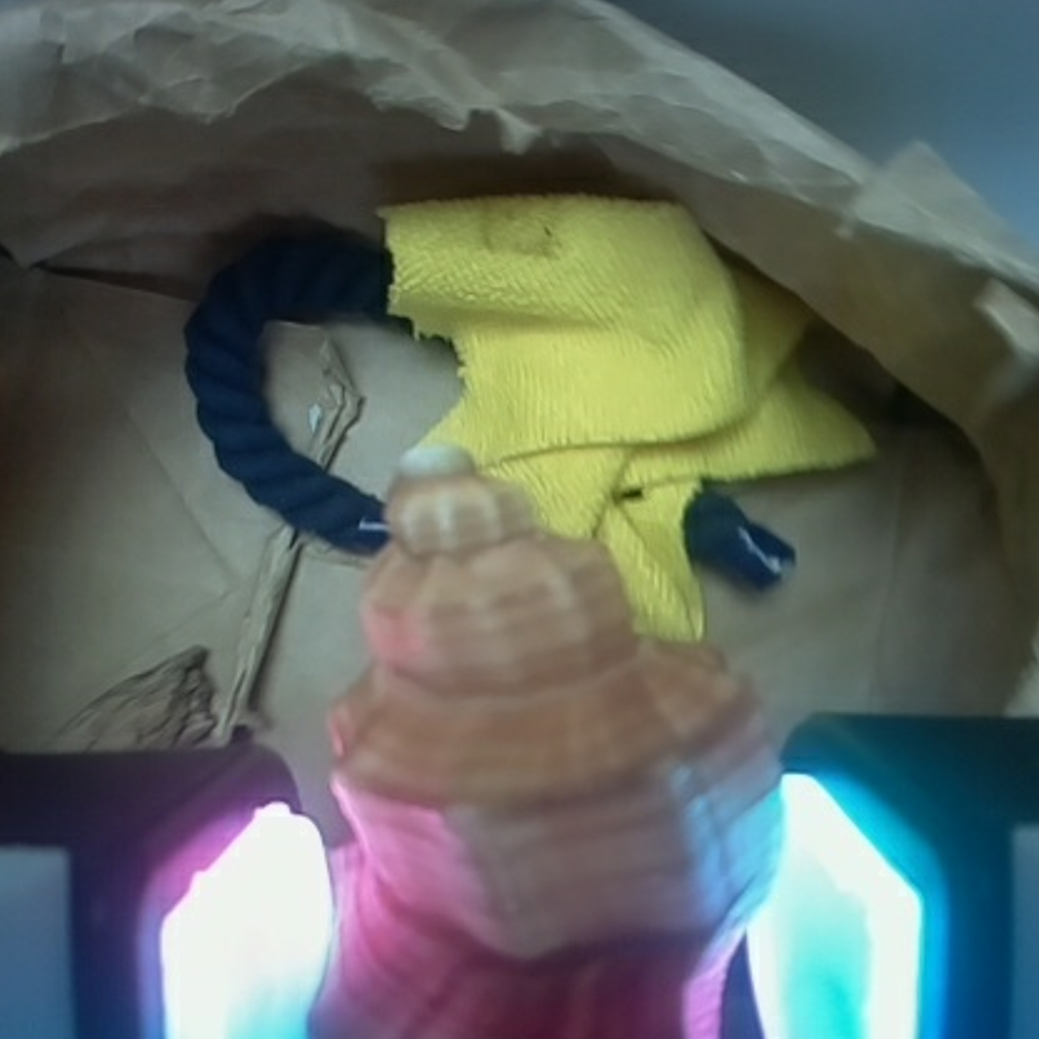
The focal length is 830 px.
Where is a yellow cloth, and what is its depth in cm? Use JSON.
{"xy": [625, 358], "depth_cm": 17.7}
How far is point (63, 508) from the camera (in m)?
0.217
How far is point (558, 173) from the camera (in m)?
0.159
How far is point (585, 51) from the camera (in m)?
0.122
